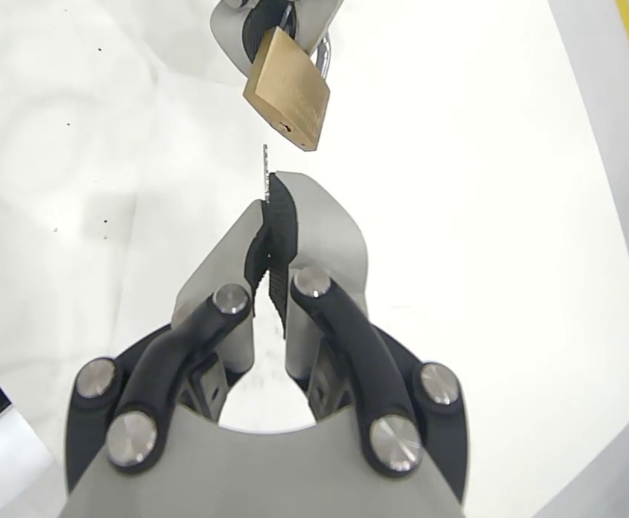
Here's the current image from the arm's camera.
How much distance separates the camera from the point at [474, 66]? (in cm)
approximately 32.7 cm
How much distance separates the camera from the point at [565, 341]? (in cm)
approximately 43.7 cm
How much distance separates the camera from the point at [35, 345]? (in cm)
approximately 24.2 cm
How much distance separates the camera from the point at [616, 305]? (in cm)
approximately 46.0 cm
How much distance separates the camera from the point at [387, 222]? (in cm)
approximately 32.4 cm
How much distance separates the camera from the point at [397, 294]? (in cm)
approximately 34.3 cm
